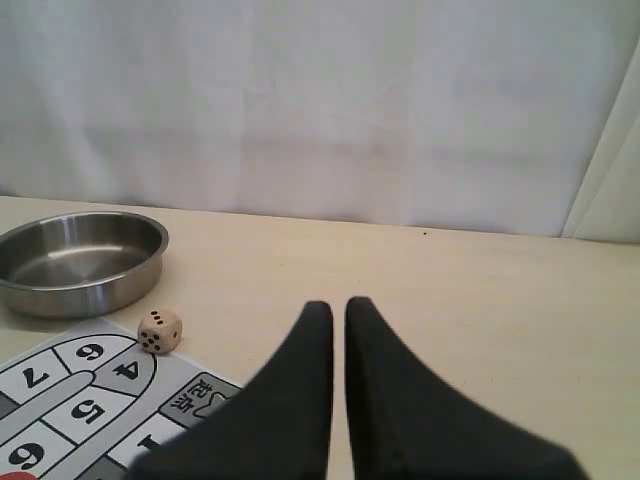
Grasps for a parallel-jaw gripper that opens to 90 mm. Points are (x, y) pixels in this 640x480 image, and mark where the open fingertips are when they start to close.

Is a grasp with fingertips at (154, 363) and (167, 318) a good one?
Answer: Yes

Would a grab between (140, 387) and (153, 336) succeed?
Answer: No

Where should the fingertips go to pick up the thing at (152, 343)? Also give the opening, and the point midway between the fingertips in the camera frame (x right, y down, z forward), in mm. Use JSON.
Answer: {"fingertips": [[132, 335], [183, 349]], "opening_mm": 54, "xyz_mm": [-145, 110, 444]}

